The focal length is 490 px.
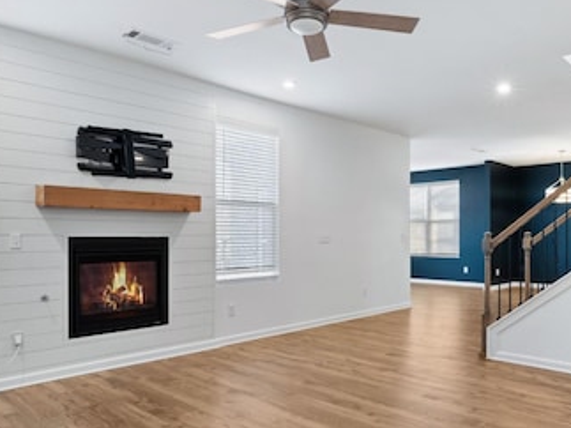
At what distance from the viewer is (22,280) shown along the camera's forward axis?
417cm

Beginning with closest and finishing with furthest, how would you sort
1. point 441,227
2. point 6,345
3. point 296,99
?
point 6,345
point 296,99
point 441,227

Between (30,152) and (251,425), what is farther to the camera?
(30,152)

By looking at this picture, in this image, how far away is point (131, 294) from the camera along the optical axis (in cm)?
478

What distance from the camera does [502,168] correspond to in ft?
34.4

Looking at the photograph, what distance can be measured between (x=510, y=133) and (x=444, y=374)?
466cm

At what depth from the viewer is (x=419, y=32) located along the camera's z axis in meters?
3.84

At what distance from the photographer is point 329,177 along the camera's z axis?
658 cm

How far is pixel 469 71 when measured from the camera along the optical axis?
15.2 feet

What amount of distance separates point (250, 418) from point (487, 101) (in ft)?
14.6

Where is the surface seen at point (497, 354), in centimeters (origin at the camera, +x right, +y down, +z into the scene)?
(201, 132, 436)

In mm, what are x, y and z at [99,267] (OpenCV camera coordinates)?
(-1619, 494, 4597)

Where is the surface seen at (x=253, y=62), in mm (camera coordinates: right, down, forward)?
(-257, -1373, 4658)

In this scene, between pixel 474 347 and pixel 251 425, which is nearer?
pixel 251 425

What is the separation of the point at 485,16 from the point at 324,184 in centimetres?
332

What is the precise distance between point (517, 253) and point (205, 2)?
30.5ft

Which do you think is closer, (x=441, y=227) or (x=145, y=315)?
(x=145, y=315)

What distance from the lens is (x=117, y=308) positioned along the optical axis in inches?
184

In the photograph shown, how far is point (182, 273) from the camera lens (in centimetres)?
509

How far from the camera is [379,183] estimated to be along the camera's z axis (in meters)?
7.31

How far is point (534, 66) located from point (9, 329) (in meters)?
5.03

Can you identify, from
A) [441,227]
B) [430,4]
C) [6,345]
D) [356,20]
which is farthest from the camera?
[441,227]

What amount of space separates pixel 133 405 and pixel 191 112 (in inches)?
116
